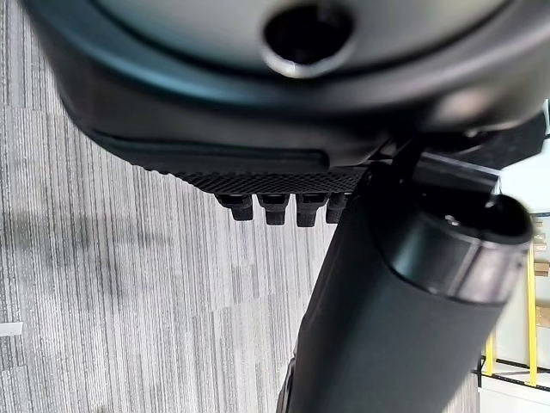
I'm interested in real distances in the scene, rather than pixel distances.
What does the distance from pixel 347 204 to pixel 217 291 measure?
76.7 cm

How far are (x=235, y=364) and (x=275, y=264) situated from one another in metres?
0.339

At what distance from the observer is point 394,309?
0.061 meters

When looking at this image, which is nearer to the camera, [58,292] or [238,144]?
[238,144]

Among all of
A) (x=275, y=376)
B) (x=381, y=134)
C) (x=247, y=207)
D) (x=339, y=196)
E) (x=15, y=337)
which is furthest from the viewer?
(x=275, y=376)

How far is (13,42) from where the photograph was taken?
0.455m

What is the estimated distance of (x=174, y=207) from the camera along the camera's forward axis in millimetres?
673

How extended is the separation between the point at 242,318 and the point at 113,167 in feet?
1.855

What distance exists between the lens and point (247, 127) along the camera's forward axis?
0.057 m

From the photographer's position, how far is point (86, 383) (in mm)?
534

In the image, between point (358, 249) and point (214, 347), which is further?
point (214, 347)

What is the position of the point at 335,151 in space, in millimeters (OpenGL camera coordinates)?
(11, 16, -62)

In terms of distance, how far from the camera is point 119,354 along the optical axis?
0.580 m

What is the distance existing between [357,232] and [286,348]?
3.502 feet

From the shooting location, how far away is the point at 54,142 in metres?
0.502

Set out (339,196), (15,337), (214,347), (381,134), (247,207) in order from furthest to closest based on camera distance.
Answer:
1. (214,347)
2. (15,337)
3. (247,207)
4. (339,196)
5. (381,134)

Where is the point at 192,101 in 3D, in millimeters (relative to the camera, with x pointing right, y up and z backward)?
(-19, 23, -52)

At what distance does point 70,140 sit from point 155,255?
0.297m

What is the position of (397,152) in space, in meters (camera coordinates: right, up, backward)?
(0.026, 0.015, -0.061)

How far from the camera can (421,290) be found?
5.7cm

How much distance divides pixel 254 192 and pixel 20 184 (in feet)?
1.943

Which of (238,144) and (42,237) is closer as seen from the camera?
(238,144)

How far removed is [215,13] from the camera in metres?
0.041
